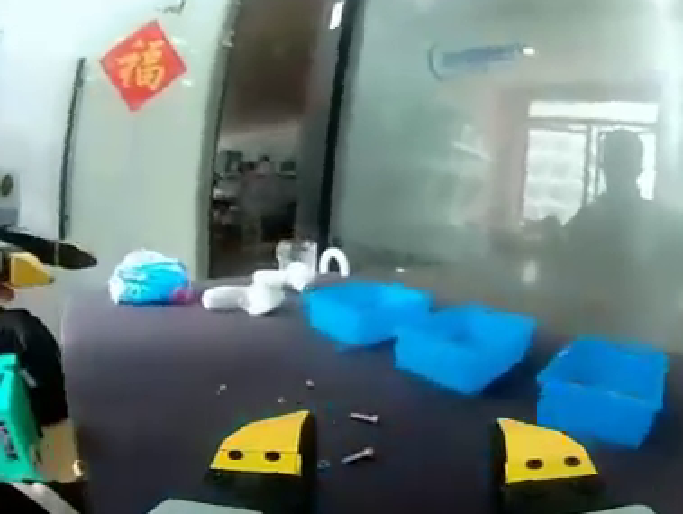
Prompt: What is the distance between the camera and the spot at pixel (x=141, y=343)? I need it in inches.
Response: 17.0 in.

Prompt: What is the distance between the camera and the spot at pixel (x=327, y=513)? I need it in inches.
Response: 8.2 in.

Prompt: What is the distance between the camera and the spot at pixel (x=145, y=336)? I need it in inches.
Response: 18.0 in.

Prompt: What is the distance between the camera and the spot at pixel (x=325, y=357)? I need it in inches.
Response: 18.0 in.

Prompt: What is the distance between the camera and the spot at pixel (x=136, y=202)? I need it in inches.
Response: 62.1 in.

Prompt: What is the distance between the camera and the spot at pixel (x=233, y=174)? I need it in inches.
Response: 66.3 in.

